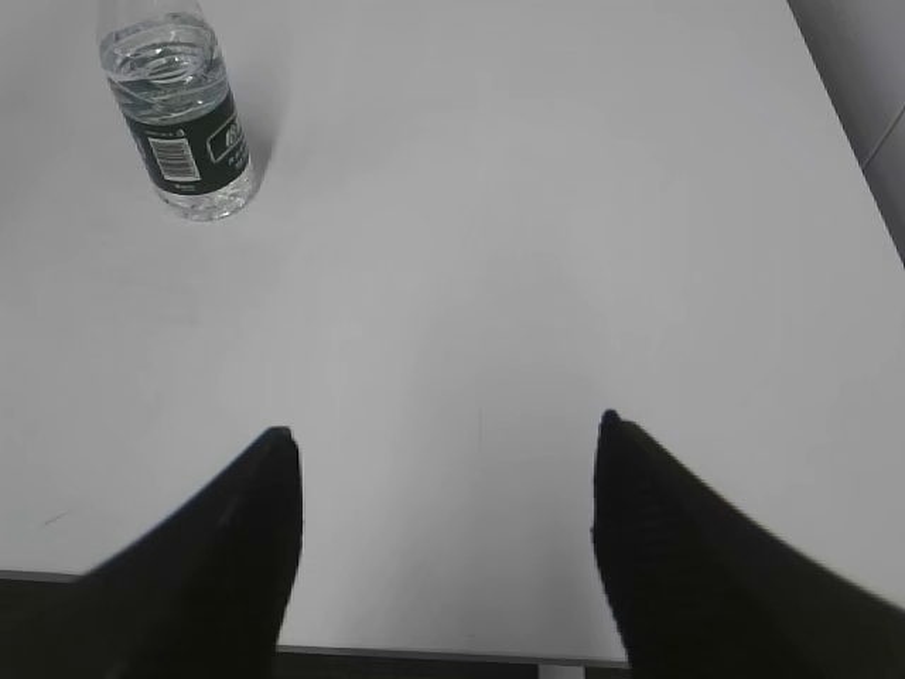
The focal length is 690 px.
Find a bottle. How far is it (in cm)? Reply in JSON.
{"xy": [181, 113], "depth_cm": 37.1}
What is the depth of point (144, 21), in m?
0.346
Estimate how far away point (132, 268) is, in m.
0.417
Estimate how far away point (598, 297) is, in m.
0.418
